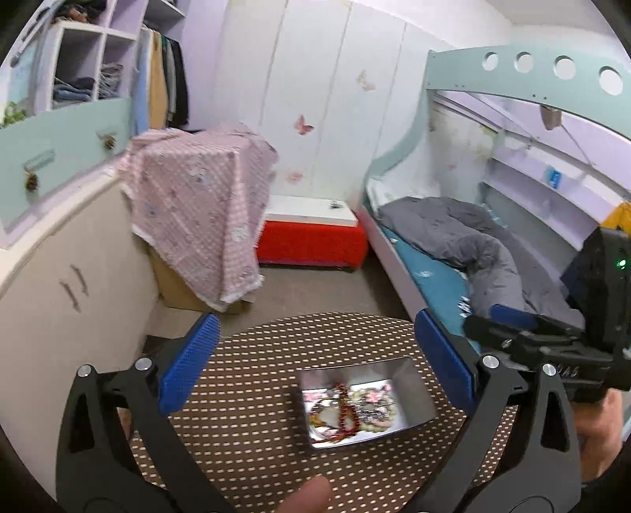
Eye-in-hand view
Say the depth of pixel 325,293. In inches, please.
about 57.7 inches

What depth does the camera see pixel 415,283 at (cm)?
about 102.3 centimetres

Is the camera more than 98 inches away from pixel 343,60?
no

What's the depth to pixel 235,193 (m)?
about 0.819 metres

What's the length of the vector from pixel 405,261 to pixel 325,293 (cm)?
about 54.3 centimetres

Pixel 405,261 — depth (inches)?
about 44.9 inches

